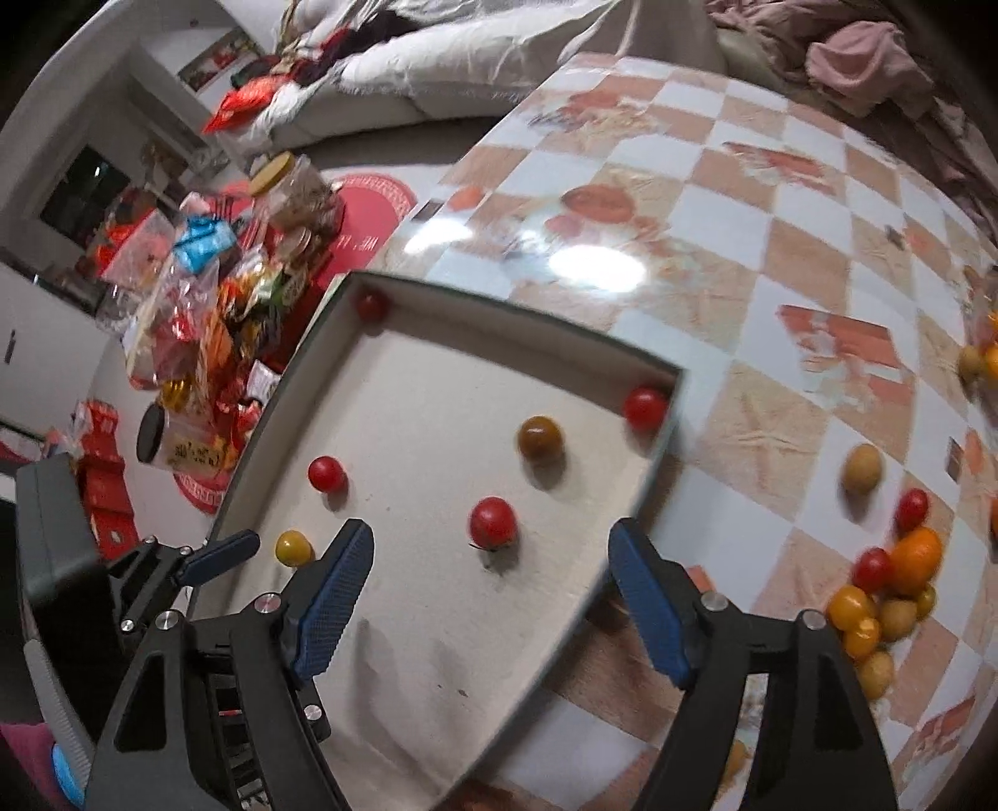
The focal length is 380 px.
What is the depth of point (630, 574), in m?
0.10
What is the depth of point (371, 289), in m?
0.23
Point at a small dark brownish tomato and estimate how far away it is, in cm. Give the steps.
Pixel: (538, 440)
Edges: (540, 415), (540, 463)
Span in pixels = 463 - 415 = 48 px
True span ≈ 2.1 cm
Distance = focal length · true span / span in pixels = 380 · 2.1 / 48 = 16.6 cm
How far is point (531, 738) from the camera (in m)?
0.15
